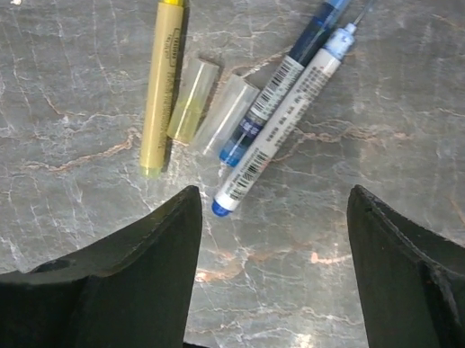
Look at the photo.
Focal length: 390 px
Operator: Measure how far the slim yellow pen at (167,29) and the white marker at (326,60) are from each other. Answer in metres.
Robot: 0.07 metres
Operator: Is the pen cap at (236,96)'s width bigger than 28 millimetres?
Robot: no
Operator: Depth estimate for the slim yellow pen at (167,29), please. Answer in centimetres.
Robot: 17 centimetres
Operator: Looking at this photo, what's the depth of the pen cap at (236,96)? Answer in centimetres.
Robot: 18 centimetres
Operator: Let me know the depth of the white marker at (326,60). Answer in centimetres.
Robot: 17 centimetres
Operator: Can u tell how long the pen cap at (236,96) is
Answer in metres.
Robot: 0.04 metres
